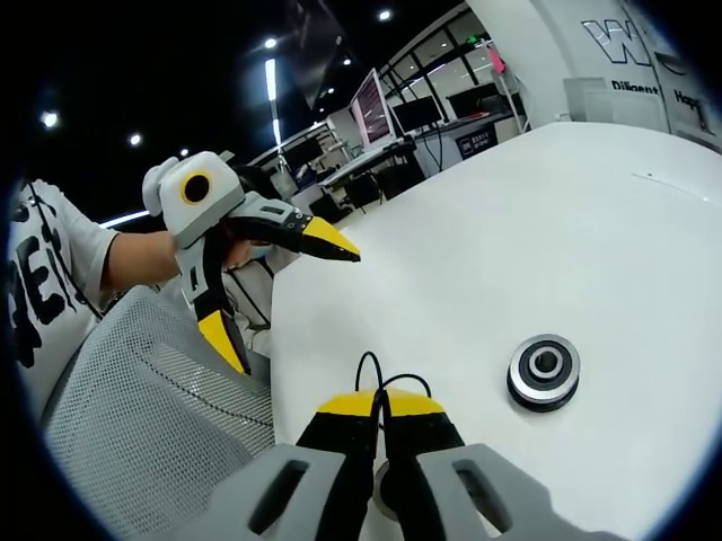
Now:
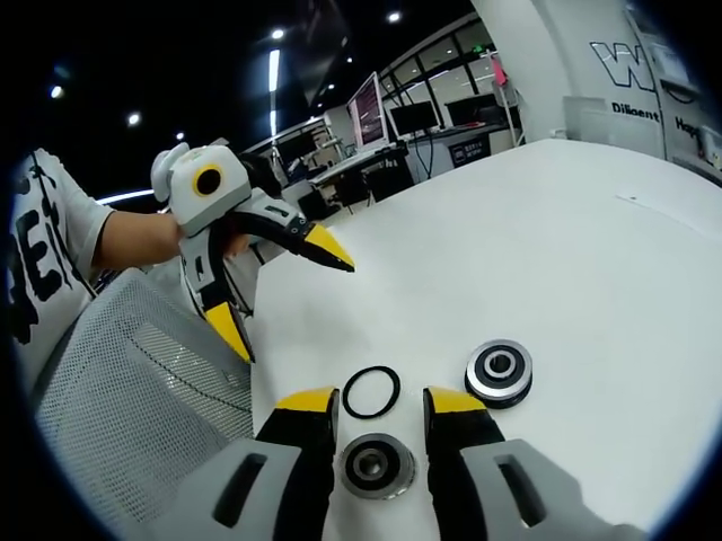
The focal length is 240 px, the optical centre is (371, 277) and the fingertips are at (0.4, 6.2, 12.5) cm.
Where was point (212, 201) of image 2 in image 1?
[204, 208]
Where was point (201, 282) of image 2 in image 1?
[195, 292]
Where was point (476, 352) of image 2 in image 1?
[519, 350]
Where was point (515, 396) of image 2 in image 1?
[562, 398]
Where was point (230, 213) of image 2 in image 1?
[225, 219]
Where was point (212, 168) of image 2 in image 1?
[199, 174]
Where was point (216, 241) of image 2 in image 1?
[211, 250]
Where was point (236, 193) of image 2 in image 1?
[228, 198]
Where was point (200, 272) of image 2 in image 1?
[194, 282]
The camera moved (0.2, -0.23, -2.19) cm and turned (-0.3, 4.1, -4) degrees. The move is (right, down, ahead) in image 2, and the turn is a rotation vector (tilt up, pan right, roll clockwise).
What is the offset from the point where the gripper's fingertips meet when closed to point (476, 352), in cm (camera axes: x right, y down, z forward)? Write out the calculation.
Same point in image 1: (519, 350)
Lens distortion: too large to triangulate
Depth ≈ 13.8 cm
Right of the camera ≈ 6.7 cm
Down from the camera ≈ 4.8 cm
Offset = (right, down, depth) - fingertips = (6.7, 4.8, 13.8) - (0.4, 6.2, 12.5) = (6.3, -1.4, 1.3) cm
Between the fingers? no
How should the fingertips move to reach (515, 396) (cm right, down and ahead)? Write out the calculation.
Same point in image 1: (562, 398)
Lens distortion: too large to triangulate
Depth ≈ 10.7 cm
Right of the camera ≈ 8.3 cm
Down from the camera ≈ 6.9 cm
Offset = (right, down, depth) - fingertips = (8.3, 6.9, 10.7) - (0.4, 6.2, 12.5) = (7.9, 0.7, -1.8) cm
Between the fingers? no
